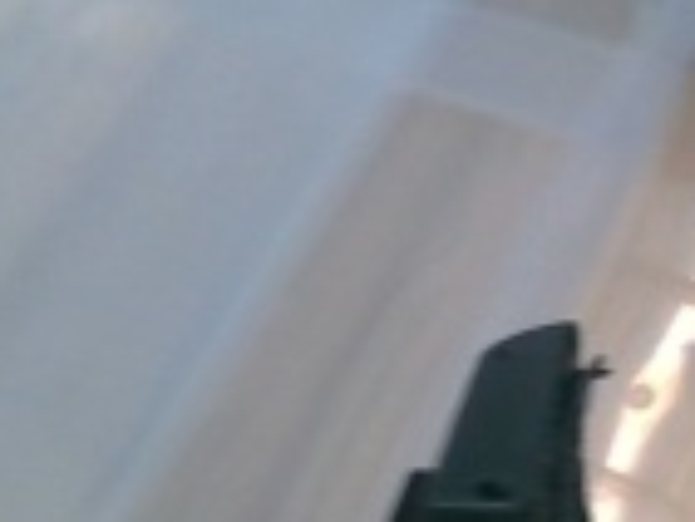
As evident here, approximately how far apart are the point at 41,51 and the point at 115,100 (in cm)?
3.9

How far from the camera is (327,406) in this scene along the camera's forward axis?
30.7 centimetres

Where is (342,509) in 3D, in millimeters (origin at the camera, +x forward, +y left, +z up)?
(291, 1, -67)

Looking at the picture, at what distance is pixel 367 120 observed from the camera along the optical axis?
350mm

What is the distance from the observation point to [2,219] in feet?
1.242

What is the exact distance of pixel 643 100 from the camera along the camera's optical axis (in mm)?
318

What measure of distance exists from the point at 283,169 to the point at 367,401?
86mm

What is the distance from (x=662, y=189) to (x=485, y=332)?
67 mm

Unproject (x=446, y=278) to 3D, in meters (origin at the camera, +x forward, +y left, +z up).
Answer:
(0.313, -0.029, -0.005)

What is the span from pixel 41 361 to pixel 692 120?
0.207 meters

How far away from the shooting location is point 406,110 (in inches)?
13.62

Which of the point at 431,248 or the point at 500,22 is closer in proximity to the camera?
the point at 431,248

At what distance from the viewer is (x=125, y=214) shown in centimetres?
36.3

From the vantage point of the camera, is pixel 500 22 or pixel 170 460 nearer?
pixel 170 460

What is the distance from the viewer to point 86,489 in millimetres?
321

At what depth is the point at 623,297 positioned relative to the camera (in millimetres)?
291

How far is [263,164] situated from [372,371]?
8.3cm

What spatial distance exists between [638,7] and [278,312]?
14.7cm

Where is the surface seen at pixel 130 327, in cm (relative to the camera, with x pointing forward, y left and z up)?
(34.2, 6.1, -2.1)

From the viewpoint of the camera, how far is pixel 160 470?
31.6 centimetres
